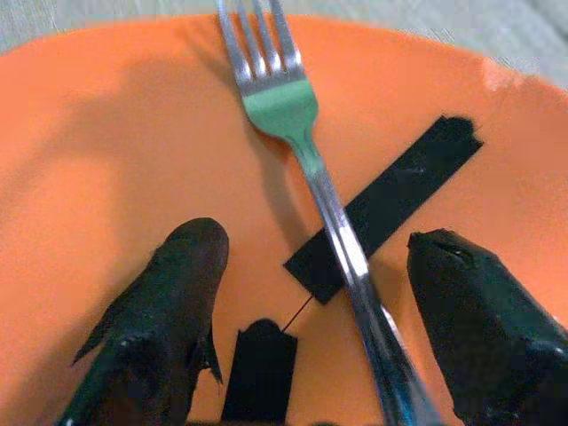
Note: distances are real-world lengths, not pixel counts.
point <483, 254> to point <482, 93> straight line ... 3.2 inches.
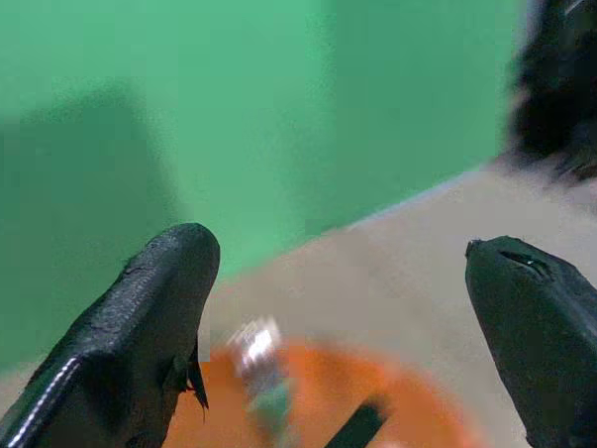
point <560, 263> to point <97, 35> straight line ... 10.8 inches.
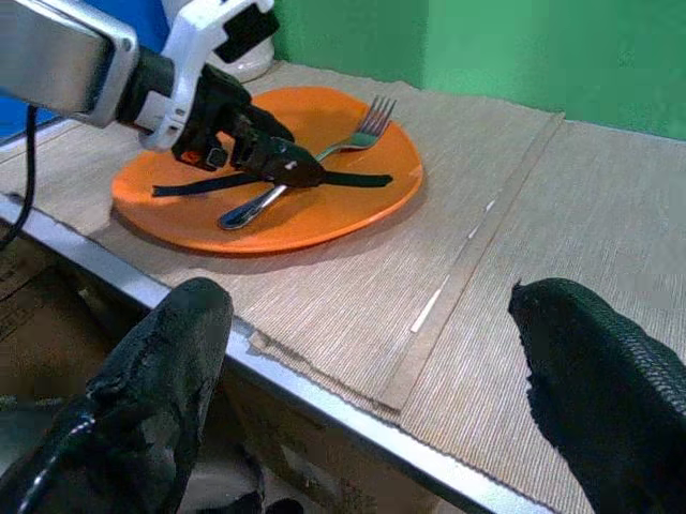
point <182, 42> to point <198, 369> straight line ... 9.0 inches.
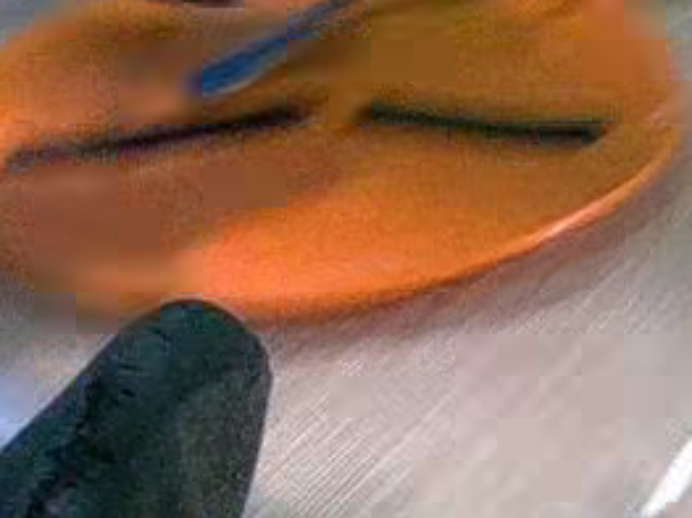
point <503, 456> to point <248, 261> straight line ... 3.4 inches.
